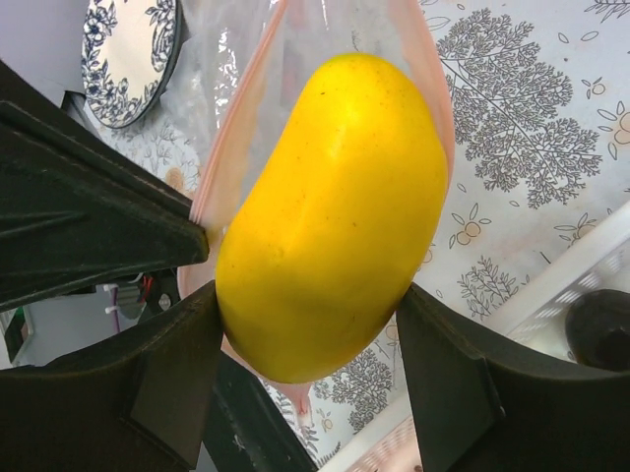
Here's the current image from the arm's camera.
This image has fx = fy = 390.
pixel (480, 235) z distance from camera (centimeters) = 24.1
camera range to pixel (40, 154) (centimeters) = 9.4
farther from camera (pixel (165, 93) vs pixel (45, 33)) = pixel (45, 33)
shallower of pixel (115, 431) and pixel (69, 298) = pixel (115, 431)
pixel (493, 391) depth from viewpoint (centimeters) = 6.7
dist pixel (480, 235) to pixel (69, 298) (centimeters) = 62.8
